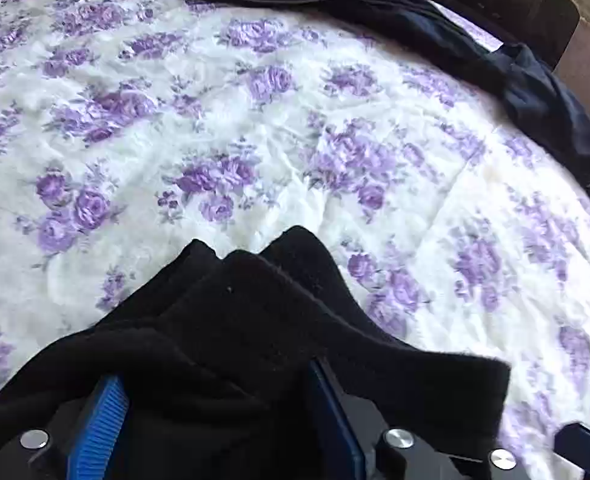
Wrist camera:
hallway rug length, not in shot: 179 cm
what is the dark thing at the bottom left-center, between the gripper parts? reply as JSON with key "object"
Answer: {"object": "black cloth"}
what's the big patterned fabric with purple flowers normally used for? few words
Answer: covering a bed or table
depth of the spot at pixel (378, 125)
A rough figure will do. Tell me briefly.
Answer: Approximately 0.25 metres.
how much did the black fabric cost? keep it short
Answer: can't tell from a photo
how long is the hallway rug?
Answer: The hallway rug is 179 cm long.
